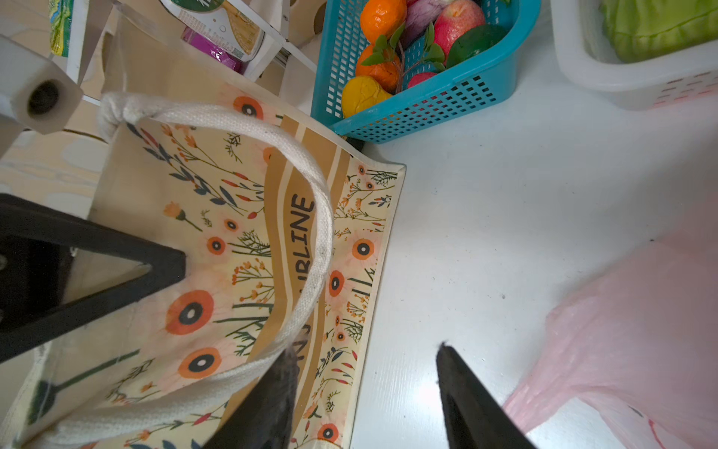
Which way would you flick the yellow fruit at (362, 94), left or right from the camera's view, to shrink its gap to the thick woven handle at (88, 426)? Answer: left
Which way should I push the yellow fruit at (362, 94) to get it closer to the thick woven handle at (88, 426): left or right, from the camera's view? Answer: left
Assuming they are the same real size, which would fill less of this camera's frame, the thick woven handle at (88, 426) or the yellow fruit at (362, 94)? Answer: the yellow fruit
If the yellow fruit at (362, 94) and the thick woven handle at (88, 426) were towed in a line straight toward the camera, would the yellow fruit at (362, 94) be in front? Answer: no
Counting pixel rows from the top of the image, which of the thick woven handle at (88, 426) or the yellow fruit at (362, 94) has the higher row index? Answer: the thick woven handle
If each object's y is its pixel distance from the top edge of the image, which is nearer zero, the thick woven handle at (88, 426) or the yellow fruit at (362, 94)? Answer: the yellow fruit
